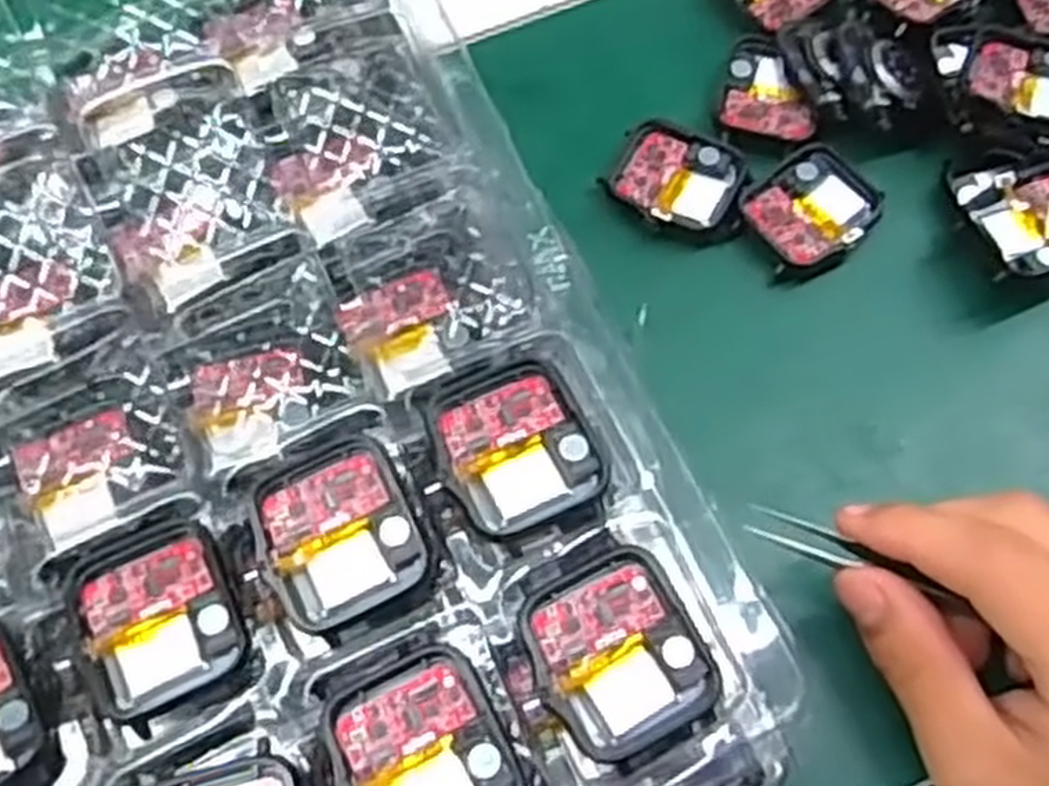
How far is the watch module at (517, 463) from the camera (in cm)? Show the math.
Edges: (488, 383), (551, 522)
Actual size ≈ 3.8 cm
Size in the image = √((551 − 488)² + (522 − 383)²) = 153 px
Focal length ≈ 1080 px
Depth = focal length × actual size / size in the image = 1080 × 3.8 / 153 = 26.8 cm
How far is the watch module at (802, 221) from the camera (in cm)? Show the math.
Edges: (772, 261), (867, 182)
Actual size ≈ 4.2 cm
Size in the image = √((867 − 772)² + (261 − 182)²) = 124 px
Depth = focal length × actual size / size in the image = 1080 × 4.2 / 124 = 36.6 cm
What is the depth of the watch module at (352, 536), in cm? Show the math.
Edges: (303, 465), (374, 611)
Actual size ≈ 4.0 cm
Size in the image = √((374 − 303)² + (611 − 465)²) = 162 px
Depth = focal length × actual size / size in the image = 1080 × 4.0 / 162 = 26.7 cm
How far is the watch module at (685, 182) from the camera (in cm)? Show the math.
Edges: (609, 172), (738, 215)
Actual size ≈ 4.7 cm
Size in the image = √((738 − 609)² + (215 − 172)²) = 136 px
Depth = focal length × actual size / size in the image = 1080 × 4.7 / 136 = 37.3 cm
